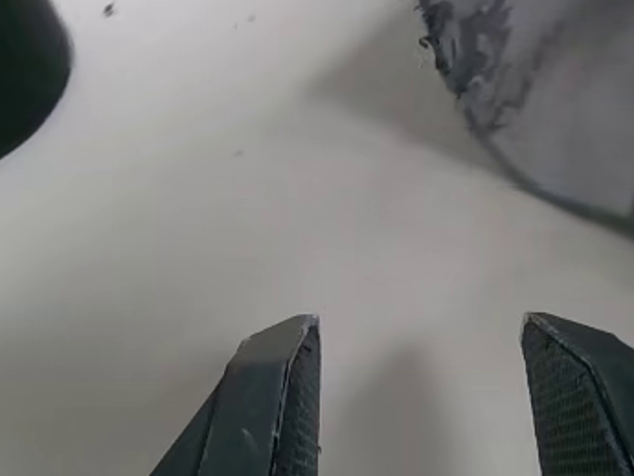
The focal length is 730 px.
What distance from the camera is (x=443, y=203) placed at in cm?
14.1

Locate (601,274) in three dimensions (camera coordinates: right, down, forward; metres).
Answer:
(0.052, 0.007, 0.130)

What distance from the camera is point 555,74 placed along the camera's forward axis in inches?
5.83

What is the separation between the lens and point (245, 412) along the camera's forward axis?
0.074 metres

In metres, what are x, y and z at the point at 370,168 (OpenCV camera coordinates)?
(0.011, -0.014, 0.148)

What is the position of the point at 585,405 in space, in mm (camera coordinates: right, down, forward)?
(29, 18, 75)

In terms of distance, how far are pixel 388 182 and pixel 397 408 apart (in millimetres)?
49

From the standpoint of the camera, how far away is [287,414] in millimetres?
76

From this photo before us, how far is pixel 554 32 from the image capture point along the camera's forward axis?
5.85 inches

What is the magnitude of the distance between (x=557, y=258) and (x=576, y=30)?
5.0 centimetres

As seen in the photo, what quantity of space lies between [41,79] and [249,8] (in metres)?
0.050

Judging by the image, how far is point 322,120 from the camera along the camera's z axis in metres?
0.156

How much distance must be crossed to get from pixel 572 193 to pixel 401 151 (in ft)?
0.114

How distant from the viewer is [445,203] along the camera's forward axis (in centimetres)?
14.1

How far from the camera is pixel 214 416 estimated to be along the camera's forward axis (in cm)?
7.5

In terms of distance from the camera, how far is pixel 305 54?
16.6cm
